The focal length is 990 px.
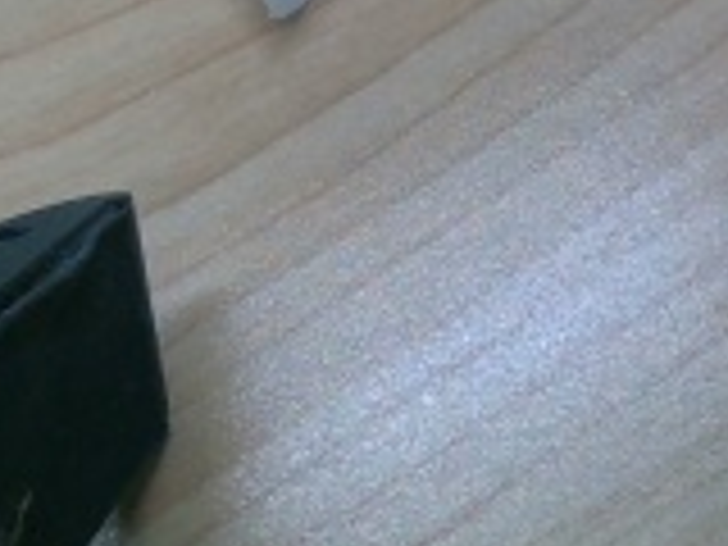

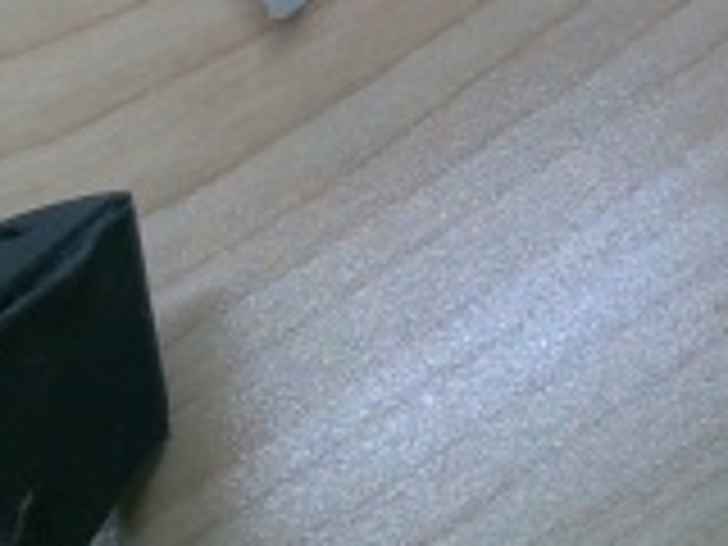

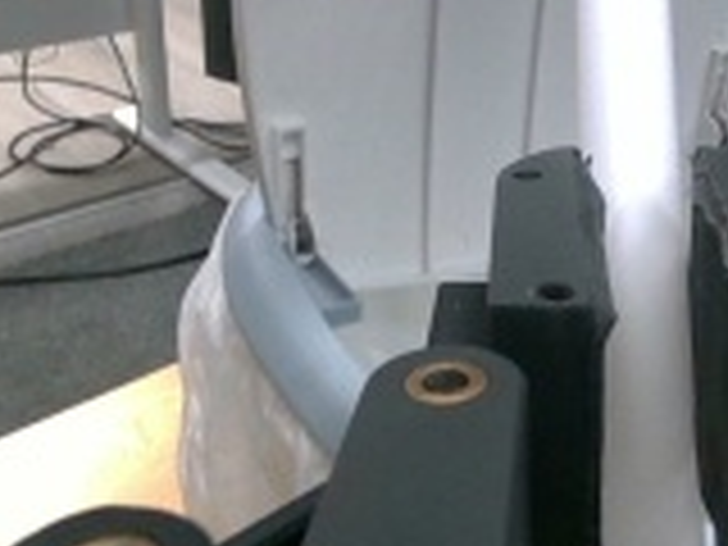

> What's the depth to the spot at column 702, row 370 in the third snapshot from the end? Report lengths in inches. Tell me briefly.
Estimated at 3.7 inches.
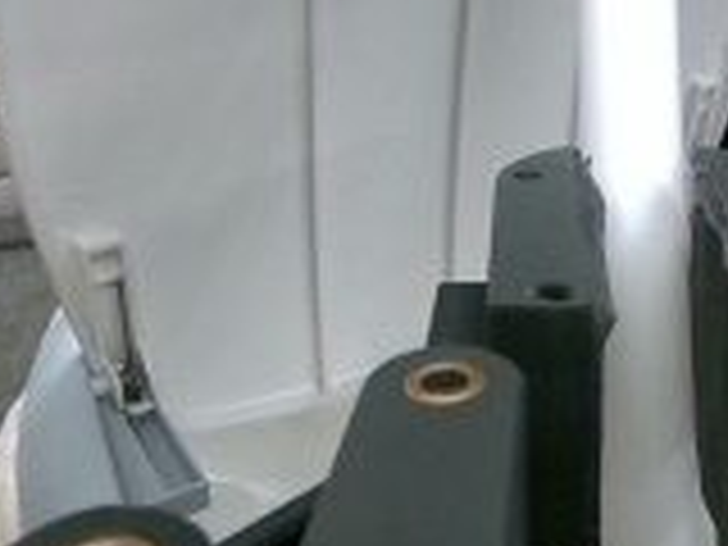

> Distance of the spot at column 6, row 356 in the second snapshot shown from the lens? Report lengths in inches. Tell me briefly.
Close to 2.9 inches.
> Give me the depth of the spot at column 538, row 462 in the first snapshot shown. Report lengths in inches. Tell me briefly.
About 3.7 inches.
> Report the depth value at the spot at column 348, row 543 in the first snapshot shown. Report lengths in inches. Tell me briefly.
Estimated at 3.8 inches.
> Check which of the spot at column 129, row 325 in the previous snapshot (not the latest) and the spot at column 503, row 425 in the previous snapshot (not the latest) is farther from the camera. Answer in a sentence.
The more distant is the spot at column 129, row 325 in the previous snapshot (not the latest).
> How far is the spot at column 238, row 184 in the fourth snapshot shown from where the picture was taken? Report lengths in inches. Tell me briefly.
About 7.1 inches from the camera.
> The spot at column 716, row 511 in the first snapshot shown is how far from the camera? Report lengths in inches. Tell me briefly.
3.5 inches, roughly.
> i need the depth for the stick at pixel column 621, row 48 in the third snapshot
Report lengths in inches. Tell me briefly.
Estimated at 5.1 inches.
